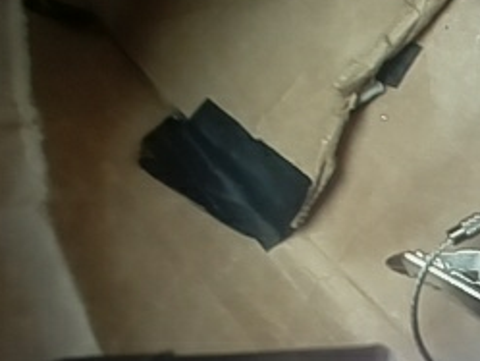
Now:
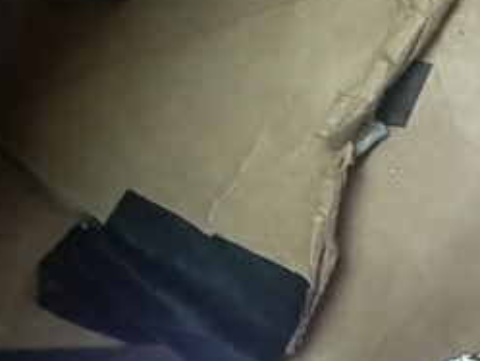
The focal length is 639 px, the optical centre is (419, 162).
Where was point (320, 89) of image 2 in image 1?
[343, 52]
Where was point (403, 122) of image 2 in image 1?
[396, 84]
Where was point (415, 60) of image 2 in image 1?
[410, 43]
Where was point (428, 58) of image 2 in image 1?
[420, 42]
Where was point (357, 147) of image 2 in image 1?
[360, 97]
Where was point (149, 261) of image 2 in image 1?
[214, 149]
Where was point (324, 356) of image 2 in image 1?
[318, 234]
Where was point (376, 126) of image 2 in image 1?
[376, 84]
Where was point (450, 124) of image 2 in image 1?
[427, 92]
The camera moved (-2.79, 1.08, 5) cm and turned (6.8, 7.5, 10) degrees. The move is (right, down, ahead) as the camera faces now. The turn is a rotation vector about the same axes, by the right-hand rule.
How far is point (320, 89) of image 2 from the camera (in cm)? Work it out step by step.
In image 1: (343, 52)
Lens distortion: small
With the camera's turn undone = (343, 52) rotated by (-6.8, -7.5, -10) degrees = (246, 149)
Parallax in x = 246 - 320 = -74 px
Pixels from centre = 246 - 419 = -173 px
Depth = (focal length · move right - pixels from centre · move ahead) / parallax = (639 · (-2.79) - (-173) · 5) / (-74) = (-1782.81 - (-865)) / (-74) = -917.81 / (-74) = 12.4 cm
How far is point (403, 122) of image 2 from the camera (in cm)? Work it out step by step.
In image 1: (396, 84)
Lens distortion: small
With the camera's turn undone = (396, 84) rotated by (-6.8, -7.5, -10) degrees = (305, 172)
Parallax in x = 305 - 403 = -98 px
Pixels from centre = 305 - 419 = -114 px
Depth = (focal length · move right - pixels from centre · move ahead) / parallax = (639 · (-2.79) - (-114) · 5) / (-98) = (-1782.81 - (-570)) / (-98) = -1212.81 / (-98) = 12.4 cm
